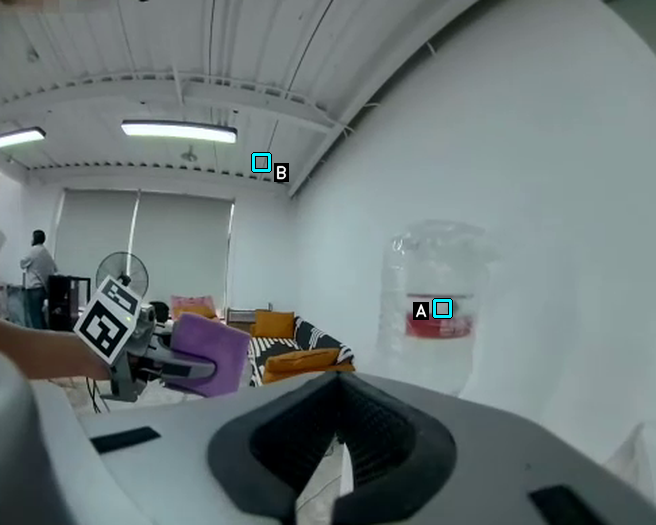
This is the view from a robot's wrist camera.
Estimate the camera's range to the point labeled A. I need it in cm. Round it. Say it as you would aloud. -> thirty-nine centimetres
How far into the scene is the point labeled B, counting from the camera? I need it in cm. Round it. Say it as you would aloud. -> two hundred eighty-two centimetres
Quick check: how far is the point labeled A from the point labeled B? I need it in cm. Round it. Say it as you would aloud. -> three hundred sixteen centimetres
